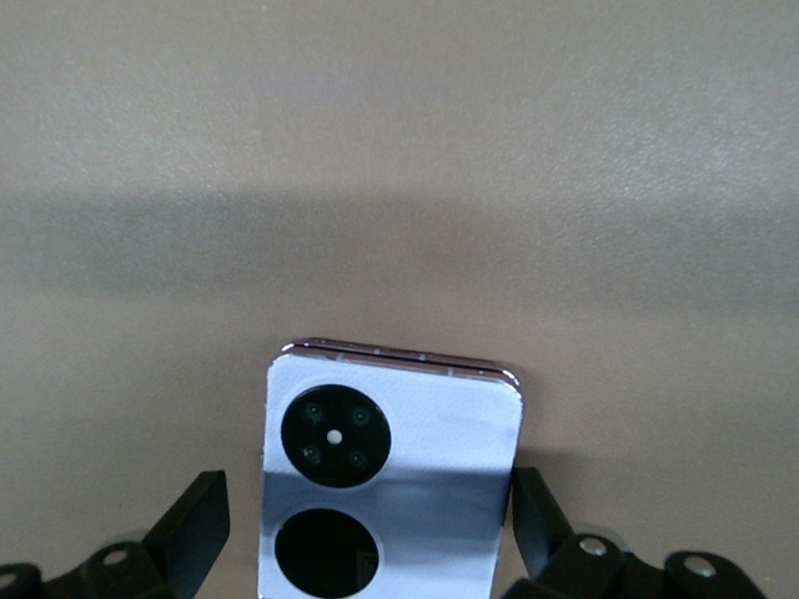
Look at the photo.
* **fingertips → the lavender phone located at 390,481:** 0.03m
